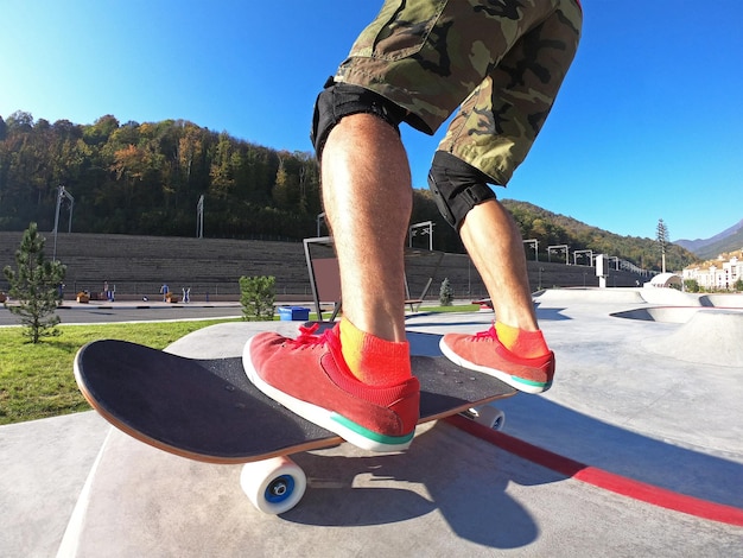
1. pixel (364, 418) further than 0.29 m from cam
Yes
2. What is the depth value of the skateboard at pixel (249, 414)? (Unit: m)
0.680 m
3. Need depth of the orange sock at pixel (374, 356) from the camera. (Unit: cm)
58.9 cm
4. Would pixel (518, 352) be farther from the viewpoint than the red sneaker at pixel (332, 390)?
Yes
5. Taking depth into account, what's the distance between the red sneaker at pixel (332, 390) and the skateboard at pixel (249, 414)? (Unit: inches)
6.2 in
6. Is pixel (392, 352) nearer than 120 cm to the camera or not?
Yes
